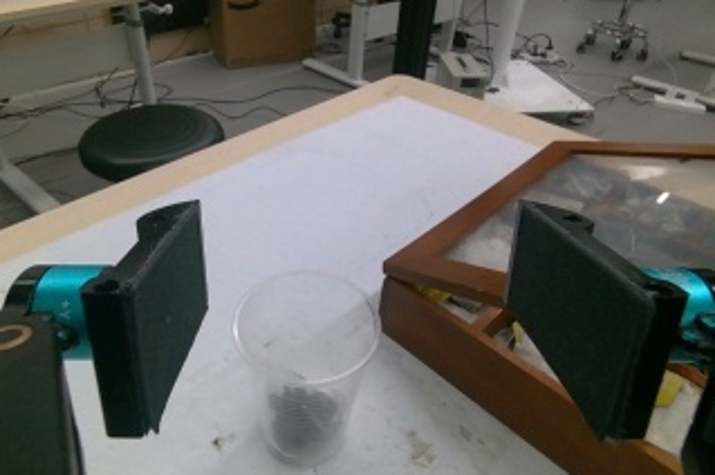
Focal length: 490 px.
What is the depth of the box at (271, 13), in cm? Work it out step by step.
True size ~ 54.1 cm
Edges: (211, 13), (314, 13)
Size in the image = 314 - 211 = 103 px
Distance from the camera = focal length * true size / size in the image = 490 * 54.1 / 103 = 257.4 cm
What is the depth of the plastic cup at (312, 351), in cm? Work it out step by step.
True size ~ 9.9 cm
Edges: (290, 274), (341, 446)
Size in the image = sqrt((341 - 290)**2 + (446 - 274)**2) = 179 px
Distance from the camera = focal length * true size / size in the image = 490 * 9.9 / 179 = 27.1 cm
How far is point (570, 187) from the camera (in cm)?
40.8
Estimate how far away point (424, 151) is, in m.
0.562
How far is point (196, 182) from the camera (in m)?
0.499
